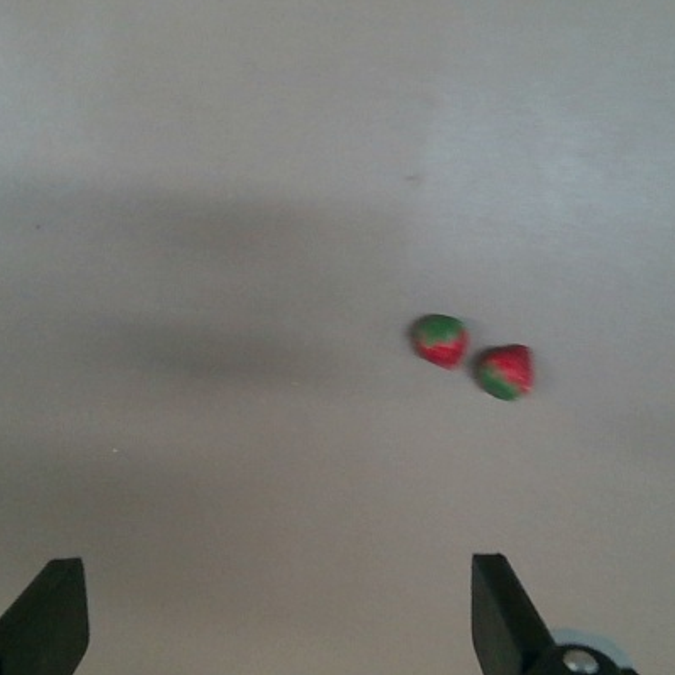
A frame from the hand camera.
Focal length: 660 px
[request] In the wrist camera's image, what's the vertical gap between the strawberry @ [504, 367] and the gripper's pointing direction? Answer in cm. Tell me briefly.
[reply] Approximately 0.7 cm up.
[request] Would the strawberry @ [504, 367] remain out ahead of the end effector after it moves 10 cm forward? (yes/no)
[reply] Yes
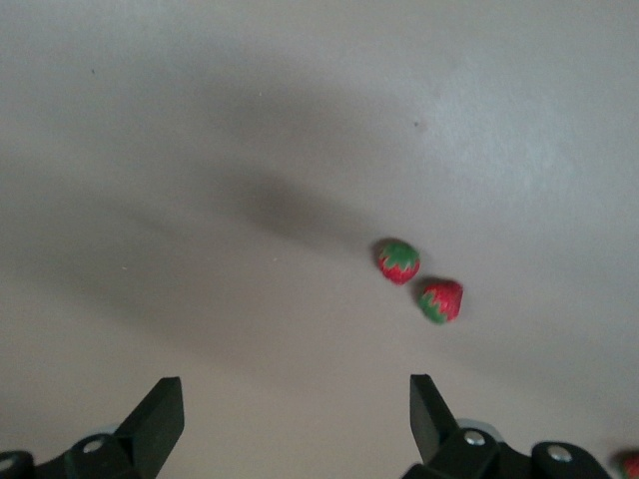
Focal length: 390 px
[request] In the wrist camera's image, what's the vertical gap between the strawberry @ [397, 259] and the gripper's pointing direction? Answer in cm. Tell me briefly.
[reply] Approximately 3.1 cm up.
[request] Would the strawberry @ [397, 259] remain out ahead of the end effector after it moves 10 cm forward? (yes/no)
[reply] Yes
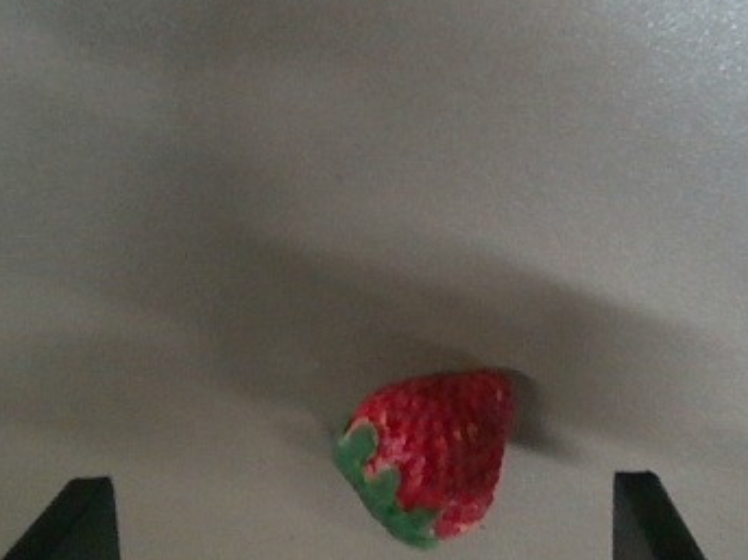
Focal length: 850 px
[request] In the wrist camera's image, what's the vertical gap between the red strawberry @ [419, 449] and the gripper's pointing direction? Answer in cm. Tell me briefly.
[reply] Approximately 1.1 cm up.
